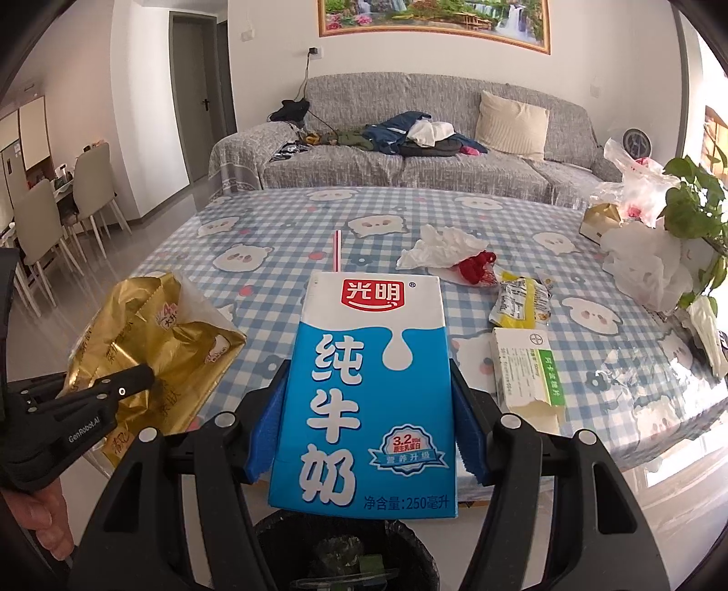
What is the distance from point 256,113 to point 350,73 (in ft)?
2.533

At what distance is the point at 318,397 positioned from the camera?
0.095 metres

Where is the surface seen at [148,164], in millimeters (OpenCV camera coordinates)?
(-2146, -1269, 1834)

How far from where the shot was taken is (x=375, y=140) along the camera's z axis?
3.868 ft

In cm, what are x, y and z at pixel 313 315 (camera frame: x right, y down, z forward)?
(-2.5, 0.8, 11.9)

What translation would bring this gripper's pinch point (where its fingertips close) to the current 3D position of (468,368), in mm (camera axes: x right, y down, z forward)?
(93, 34, 125)

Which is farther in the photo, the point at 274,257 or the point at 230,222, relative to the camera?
the point at 230,222

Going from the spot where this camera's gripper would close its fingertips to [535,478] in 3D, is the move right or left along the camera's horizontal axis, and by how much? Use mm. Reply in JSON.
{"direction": "right", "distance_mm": 38}

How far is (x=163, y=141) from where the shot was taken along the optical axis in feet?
6.314

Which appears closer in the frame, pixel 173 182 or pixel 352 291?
pixel 352 291

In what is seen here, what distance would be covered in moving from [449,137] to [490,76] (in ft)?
2.374

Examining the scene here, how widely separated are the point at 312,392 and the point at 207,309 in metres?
0.124

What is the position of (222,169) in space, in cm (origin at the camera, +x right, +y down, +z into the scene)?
(-69.4, -59.4, 108.5)

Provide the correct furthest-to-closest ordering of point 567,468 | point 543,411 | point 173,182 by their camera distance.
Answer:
point 173,182, point 543,411, point 567,468

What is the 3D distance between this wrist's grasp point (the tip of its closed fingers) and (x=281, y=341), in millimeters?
186

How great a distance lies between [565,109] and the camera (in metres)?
1.199

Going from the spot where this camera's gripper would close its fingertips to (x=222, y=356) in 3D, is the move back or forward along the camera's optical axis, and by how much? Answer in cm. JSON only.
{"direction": "forward", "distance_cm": 4.5}

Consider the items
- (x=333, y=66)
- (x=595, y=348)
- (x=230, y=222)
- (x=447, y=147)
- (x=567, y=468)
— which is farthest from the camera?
(x=333, y=66)

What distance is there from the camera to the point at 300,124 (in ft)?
4.771

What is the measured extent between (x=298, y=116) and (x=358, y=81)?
0.434 meters

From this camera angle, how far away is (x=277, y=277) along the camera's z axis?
375 mm

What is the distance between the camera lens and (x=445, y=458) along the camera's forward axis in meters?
0.080

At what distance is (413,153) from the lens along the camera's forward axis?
3.633ft

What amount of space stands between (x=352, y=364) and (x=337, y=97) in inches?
70.60

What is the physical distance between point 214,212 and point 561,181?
1.343 metres

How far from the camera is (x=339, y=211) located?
536 mm

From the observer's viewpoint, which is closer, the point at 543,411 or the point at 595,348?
the point at 543,411
